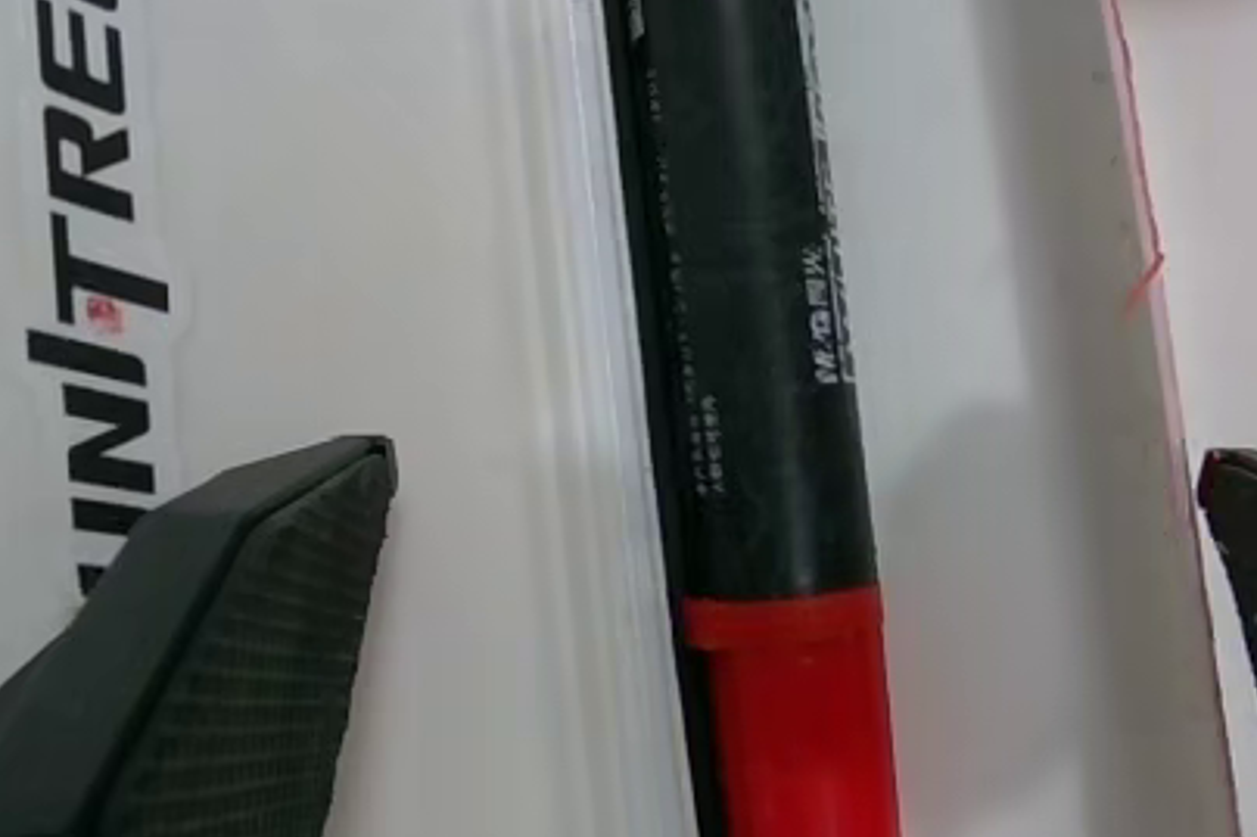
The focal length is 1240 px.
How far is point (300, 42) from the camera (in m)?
0.104
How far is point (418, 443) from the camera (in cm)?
10.6
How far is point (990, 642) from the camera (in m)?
0.116
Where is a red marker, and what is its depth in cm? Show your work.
Location: (742, 262)
Edges: (643, 308), (841, 285)
Span in the image = √((841 - 643)² + (308 - 285)²) = 199 px
Physical span ≈ 1.9 cm
Distance = focal length × physical span / span in the image = 1240 × 1.9 / 199 = 11.8 cm
